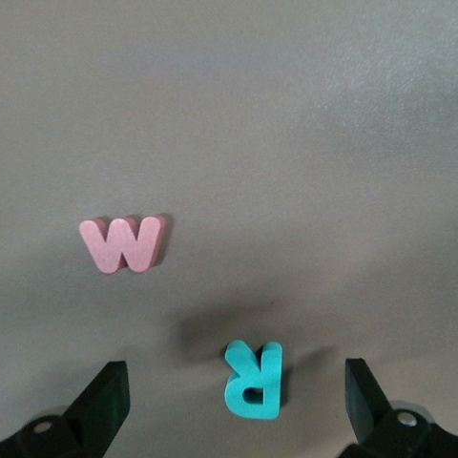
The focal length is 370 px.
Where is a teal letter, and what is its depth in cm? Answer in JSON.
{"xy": [252, 395], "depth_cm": 17.1}
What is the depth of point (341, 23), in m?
0.15
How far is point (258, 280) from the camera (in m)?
0.17
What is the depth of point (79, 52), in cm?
15.7
